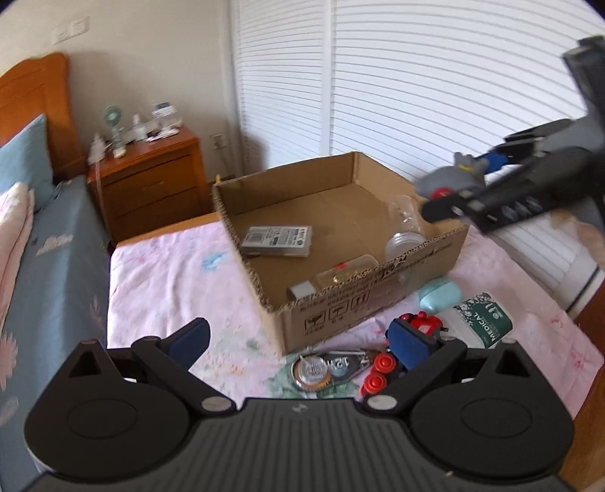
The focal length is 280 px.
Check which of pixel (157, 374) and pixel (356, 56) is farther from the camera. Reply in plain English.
Pixel (356, 56) lies farther out.
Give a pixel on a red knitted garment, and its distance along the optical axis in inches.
This image doesn't seem to have a red knitted garment in it.
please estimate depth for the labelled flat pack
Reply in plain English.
Roughly 13.4 inches.
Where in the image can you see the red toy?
(382, 369)
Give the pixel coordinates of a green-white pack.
(482, 322)
